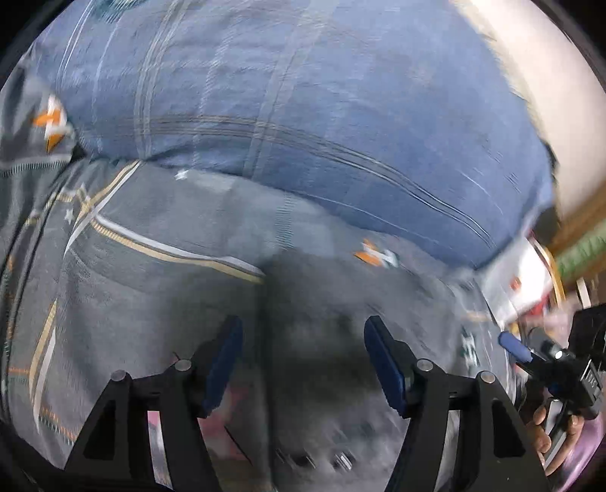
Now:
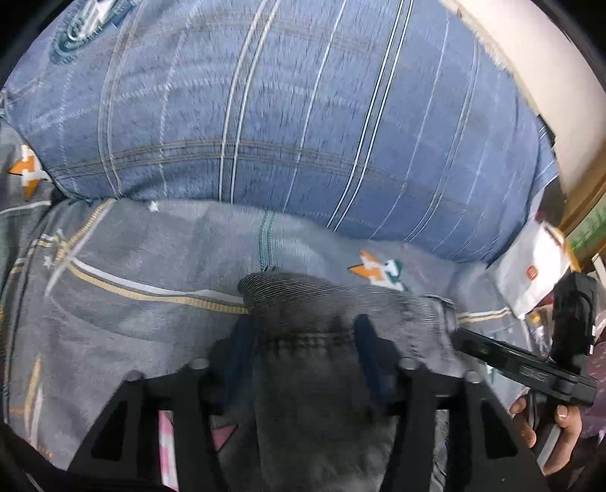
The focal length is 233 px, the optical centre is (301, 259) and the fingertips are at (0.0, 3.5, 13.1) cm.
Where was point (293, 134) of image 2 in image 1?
[323, 127]
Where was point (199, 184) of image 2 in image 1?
[227, 159]
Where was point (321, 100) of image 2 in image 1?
[354, 101]
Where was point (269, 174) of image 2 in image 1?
[295, 159]
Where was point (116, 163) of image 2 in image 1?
[149, 128]
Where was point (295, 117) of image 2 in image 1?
[328, 112]
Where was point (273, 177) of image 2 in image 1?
[299, 163]
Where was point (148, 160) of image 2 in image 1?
[182, 129]
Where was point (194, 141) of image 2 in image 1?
[231, 118]
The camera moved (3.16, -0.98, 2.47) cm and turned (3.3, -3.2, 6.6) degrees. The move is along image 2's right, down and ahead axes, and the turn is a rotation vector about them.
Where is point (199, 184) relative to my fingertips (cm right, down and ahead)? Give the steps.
Same point in image 1: (227, 159)
Lens distortion: too large to triangulate
Depth ≈ 24.3 cm
Right of the camera ≈ -12.0 cm
Down from the camera ≈ -8.7 cm
From the fingertips = (right, down, depth) − fingertips = (-12.0, -8.7, 24.3) − (0.0, 3.5, 13.1) = (-12.0, -12.2, 11.2) cm
Between the fingers? no
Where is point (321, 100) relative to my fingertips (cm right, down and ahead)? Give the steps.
Same point in image 1: (354, 101)
Lens distortion: too large to triangulate
Depth ≈ 21.2 cm
Right of the camera ≈ 2.2 cm
Down from the camera ≈ -17.4 cm
From the fingertips = (right, down, depth) − fingertips = (2.2, -17.4, 21.2) − (0.0, 3.5, 13.1) = (2.2, -20.9, 8.1) cm
Between the fingers? no
